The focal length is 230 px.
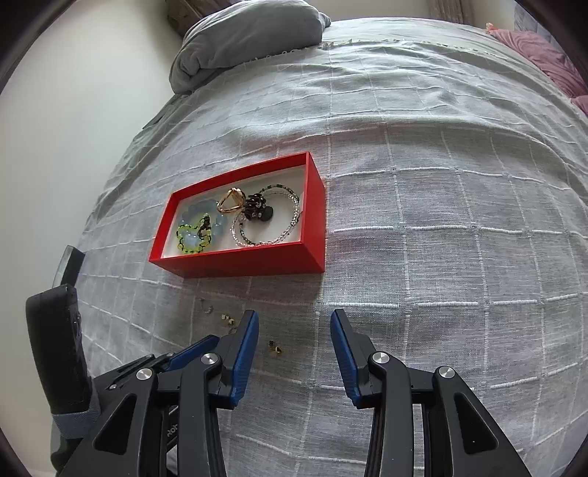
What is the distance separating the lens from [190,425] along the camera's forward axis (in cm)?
4.6

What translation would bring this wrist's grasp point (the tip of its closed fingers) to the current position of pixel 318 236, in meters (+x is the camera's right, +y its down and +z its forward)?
(0.018, -0.054, 0.056)

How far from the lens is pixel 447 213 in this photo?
0.173 metres

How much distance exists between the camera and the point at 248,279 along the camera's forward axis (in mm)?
219

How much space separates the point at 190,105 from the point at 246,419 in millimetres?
755

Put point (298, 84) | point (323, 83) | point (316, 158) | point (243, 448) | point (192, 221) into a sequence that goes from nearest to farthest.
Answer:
point (243, 448), point (192, 221), point (316, 158), point (323, 83), point (298, 84)

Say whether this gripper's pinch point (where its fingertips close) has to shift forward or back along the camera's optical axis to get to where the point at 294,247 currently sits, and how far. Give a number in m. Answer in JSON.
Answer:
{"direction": "forward", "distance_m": 0.024}

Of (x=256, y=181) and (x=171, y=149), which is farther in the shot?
(x=171, y=149)

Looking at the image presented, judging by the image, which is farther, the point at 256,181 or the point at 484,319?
the point at 256,181

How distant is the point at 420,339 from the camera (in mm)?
147

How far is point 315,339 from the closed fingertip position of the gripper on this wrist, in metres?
0.058

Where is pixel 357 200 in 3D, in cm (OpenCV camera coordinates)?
(6.1, -5.7, 21.3)

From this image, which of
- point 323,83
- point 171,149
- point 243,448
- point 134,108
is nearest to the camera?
point 243,448

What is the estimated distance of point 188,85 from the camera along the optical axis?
0.568 meters

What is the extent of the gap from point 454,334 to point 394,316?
0.175 ft

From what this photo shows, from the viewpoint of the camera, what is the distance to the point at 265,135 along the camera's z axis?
295mm

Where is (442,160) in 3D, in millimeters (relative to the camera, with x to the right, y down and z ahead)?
(160, -106, 192)

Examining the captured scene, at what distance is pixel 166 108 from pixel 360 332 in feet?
3.449

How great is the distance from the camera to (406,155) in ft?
0.690

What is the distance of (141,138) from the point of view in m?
0.607

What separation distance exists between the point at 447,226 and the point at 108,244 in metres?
0.602

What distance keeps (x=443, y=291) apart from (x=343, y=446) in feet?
0.490

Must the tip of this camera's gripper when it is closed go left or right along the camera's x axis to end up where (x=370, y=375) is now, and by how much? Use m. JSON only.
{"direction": "right", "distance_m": 0.027}

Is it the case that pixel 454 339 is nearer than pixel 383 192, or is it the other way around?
pixel 454 339

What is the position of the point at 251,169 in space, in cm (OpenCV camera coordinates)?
(-4.2, -8.6, 20.5)

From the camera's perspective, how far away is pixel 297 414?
156mm
